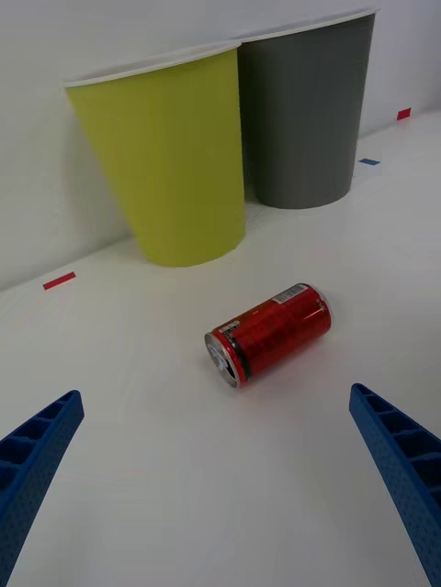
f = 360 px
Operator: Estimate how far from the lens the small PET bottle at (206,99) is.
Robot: I don't see any small PET bottle in this image.
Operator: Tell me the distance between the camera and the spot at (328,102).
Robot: Around 45.6 cm.
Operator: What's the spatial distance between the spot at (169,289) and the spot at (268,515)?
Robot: 28.2 cm or so.
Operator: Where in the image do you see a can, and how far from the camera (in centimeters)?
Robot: (271,333), 29.3 cm
